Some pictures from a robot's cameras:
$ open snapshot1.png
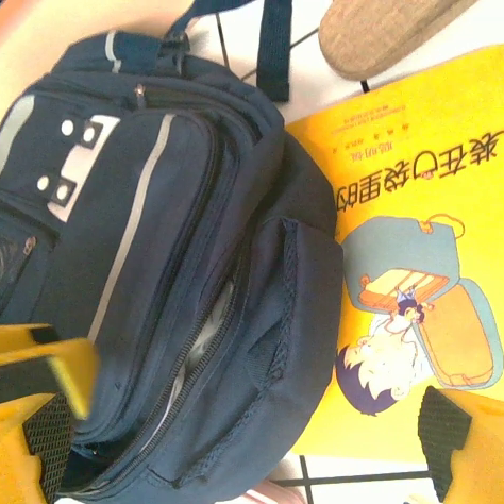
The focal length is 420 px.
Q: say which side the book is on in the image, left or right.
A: right
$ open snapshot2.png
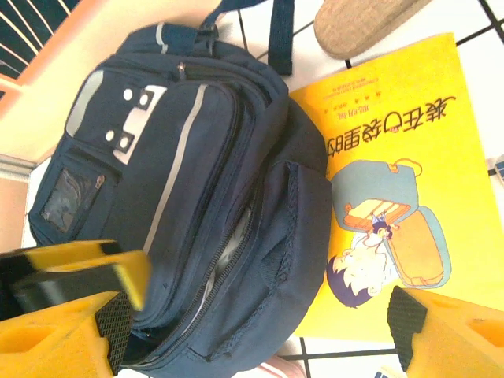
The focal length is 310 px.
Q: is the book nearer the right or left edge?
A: right
